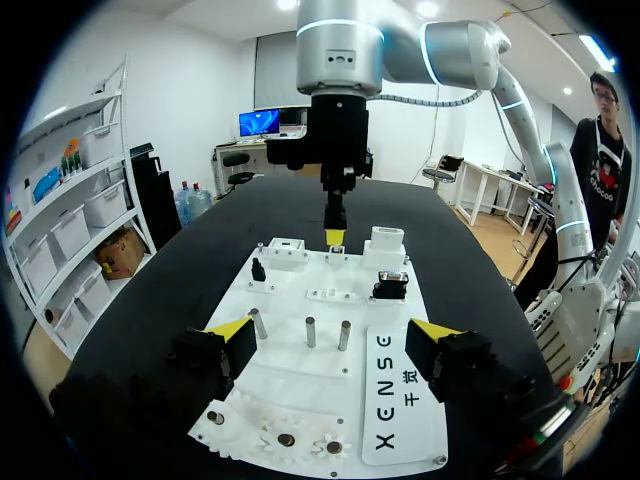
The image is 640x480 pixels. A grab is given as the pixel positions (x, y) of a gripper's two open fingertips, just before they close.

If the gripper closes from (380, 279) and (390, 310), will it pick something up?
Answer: Yes

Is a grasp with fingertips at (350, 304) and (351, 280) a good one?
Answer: No

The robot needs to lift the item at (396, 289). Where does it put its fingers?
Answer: [[355, 295], [418, 291]]

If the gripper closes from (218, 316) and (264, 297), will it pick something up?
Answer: No

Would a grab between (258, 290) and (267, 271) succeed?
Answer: Yes

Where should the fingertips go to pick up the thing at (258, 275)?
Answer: [[240, 277], [282, 281]]

